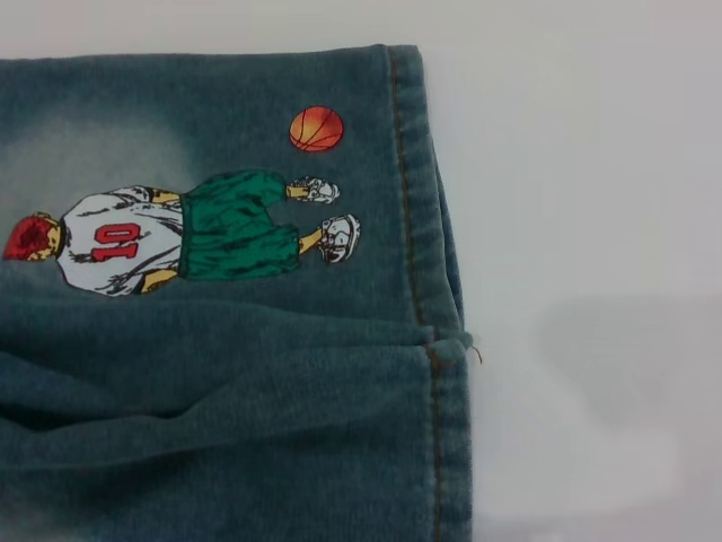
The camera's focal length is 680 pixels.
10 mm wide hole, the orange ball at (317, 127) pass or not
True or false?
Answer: False.
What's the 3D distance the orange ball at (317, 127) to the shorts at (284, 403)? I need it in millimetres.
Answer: It's about 142 mm.
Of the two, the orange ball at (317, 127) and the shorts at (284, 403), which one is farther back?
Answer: The orange ball is the farther one.
